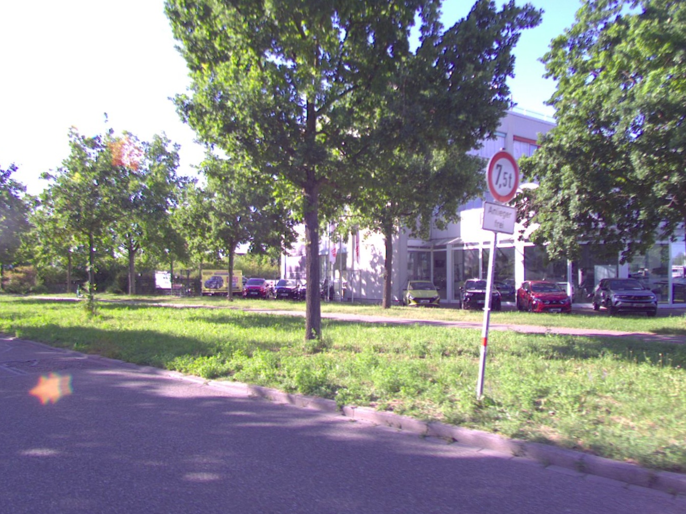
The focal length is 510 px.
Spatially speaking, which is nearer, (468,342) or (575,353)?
(575,353)

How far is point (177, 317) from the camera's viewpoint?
64.6 ft

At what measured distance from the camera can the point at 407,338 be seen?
499 inches

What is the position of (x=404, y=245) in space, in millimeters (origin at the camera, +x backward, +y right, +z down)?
(-31024, 3716, -634)

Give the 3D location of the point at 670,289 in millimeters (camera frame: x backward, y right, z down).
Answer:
(-25119, 16279, 1568)

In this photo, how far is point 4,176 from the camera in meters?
26.7

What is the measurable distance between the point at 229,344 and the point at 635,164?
35.6 ft

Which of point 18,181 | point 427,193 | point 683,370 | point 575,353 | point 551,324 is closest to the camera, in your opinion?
point 683,370

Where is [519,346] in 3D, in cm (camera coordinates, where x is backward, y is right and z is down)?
(-1077, 375, 185)

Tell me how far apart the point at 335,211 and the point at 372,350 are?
5391mm

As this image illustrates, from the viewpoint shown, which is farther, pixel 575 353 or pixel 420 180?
pixel 420 180

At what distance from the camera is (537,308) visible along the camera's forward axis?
22.2 meters

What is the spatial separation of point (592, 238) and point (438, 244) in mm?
11965

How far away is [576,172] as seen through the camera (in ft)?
45.1

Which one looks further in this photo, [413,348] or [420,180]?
[420,180]

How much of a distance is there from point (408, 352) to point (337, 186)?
3.85 meters

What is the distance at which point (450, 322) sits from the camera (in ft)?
59.3

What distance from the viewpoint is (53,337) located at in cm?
1382

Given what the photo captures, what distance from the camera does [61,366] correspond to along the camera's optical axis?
32.2ft

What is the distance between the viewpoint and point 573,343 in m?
11.6

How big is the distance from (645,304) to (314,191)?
16.2 m

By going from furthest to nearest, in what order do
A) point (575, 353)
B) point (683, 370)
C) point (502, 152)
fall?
point (575, 353)
point (683, 370)
point (502, 152)

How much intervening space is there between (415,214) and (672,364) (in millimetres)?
13824
